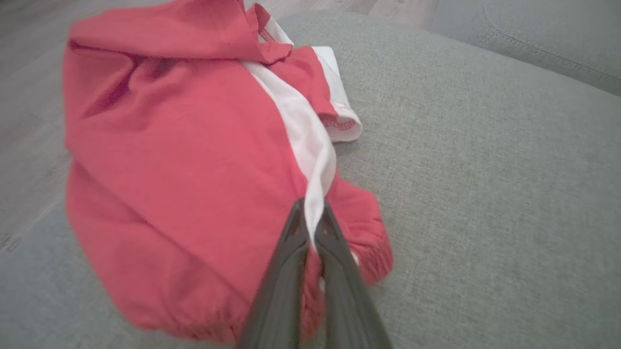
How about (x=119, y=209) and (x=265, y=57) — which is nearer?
(x=119, y=209)

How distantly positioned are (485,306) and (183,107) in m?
0.17

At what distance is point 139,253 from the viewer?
9.6 centimetres

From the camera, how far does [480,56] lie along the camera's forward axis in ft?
0.66

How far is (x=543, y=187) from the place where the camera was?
0.13 meters

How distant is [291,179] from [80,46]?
15.8 cm

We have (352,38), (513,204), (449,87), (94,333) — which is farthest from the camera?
(352,38)

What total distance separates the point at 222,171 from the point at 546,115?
0.716ft

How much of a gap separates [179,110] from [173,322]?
10.2cm

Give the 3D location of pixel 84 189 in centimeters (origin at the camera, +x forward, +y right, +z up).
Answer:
(11.1, -11.0, -0.2)

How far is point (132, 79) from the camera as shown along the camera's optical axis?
13.2 cm

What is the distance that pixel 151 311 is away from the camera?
8.7cm

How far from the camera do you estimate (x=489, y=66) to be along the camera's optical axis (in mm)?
191

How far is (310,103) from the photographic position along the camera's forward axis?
5.09 inches

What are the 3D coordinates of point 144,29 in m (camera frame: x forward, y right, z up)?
(0.139, -0.101, 0.094)

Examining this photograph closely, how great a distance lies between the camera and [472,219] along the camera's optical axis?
0.12 m

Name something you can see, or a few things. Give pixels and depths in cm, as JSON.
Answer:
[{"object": "crumpled red garment", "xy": [184, 160], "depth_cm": 11.4}]

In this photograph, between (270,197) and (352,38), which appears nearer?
(270,197)
